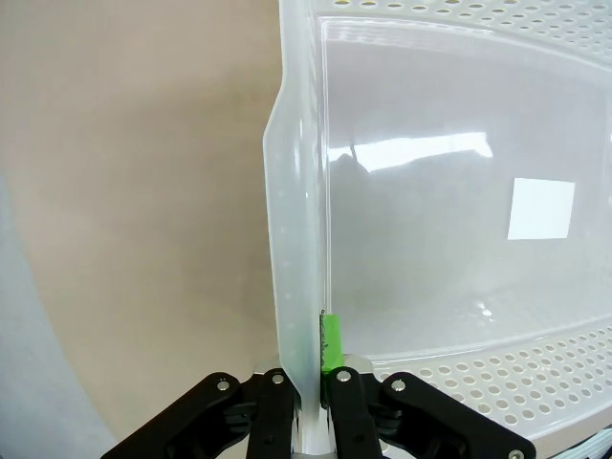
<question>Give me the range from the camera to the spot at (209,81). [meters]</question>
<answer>0.150</answer>
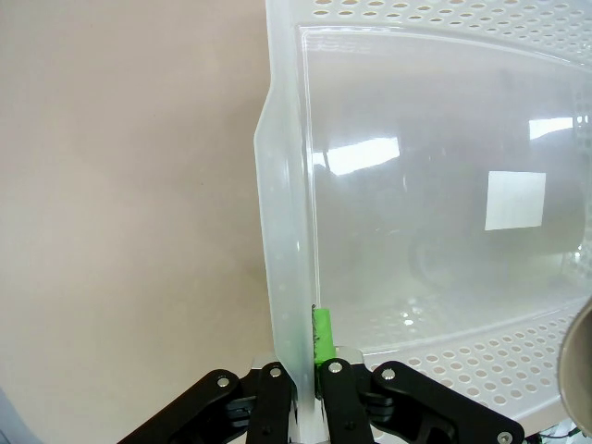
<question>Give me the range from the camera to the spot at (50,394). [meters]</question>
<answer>0.278</answer>
